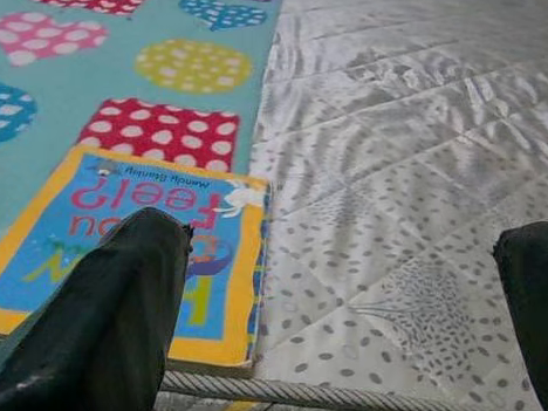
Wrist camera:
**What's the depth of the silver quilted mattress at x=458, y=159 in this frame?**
~496 mm

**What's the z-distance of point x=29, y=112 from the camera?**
~447 mm

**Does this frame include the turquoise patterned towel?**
Yes

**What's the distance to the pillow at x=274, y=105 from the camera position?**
No pillow in view, so I can't say.

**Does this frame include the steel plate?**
No

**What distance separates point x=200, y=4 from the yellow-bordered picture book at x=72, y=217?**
~490 mm

